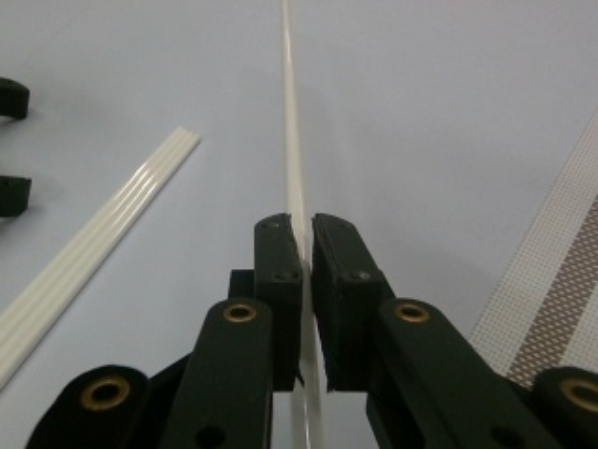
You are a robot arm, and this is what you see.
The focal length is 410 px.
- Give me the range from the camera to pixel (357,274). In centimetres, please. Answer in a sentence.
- It's roughly 7.6cm from the lens.
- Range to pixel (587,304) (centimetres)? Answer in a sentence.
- It's 14.7cm away.
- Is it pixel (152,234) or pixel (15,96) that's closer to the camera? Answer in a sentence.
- That's pixel (152,234).
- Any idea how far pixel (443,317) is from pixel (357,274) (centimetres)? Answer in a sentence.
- I'd say 1.6cm.
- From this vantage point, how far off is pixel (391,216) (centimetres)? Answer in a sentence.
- I'd estimate 17.6cm.
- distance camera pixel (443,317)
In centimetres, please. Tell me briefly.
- Roughly 7.1cm.
